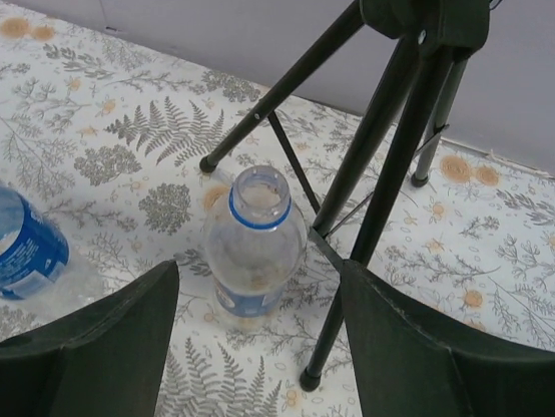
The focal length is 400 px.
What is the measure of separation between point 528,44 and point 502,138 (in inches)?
5.40

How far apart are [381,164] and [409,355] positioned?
42.5cm

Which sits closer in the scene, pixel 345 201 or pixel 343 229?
pixel 345 201

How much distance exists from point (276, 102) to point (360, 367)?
211mm

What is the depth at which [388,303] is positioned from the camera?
10.0 centimetres

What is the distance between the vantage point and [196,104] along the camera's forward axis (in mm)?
497

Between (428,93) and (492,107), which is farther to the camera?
(492,107)

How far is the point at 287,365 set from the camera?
37.0 cm

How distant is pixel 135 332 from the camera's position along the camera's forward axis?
9.9 cm

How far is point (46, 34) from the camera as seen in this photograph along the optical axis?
525 mm

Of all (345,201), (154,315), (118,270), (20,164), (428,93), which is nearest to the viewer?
(154,315)

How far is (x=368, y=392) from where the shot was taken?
112mm

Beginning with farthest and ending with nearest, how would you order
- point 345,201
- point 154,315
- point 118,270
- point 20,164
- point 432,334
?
point 20,164, point 118,270, point 345,201, point 154,315, point 432,334

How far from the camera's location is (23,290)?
26.5 cm

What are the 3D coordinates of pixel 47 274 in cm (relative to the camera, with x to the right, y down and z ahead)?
(-16.4, 4.7, 27.2)

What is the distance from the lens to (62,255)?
285 mm

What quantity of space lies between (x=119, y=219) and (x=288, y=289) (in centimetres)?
19.5

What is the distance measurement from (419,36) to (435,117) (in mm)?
154

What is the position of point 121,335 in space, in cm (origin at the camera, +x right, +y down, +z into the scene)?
(-3.7, 3.0, 9.0)

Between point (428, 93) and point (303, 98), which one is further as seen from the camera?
point (303, 98)

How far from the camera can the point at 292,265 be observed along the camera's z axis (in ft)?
0.756

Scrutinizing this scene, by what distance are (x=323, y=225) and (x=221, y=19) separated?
0.282 metres

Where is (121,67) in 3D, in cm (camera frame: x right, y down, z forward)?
(-20.5, -18.5, 51.3)
